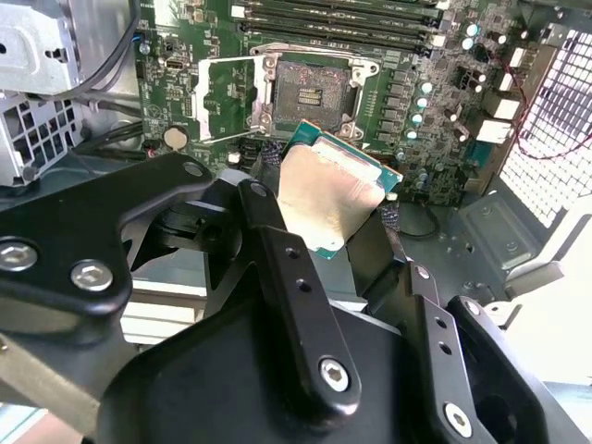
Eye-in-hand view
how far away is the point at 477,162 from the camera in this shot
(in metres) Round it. 0.33
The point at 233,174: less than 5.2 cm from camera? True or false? False.
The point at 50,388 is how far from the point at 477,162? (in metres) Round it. 0.35
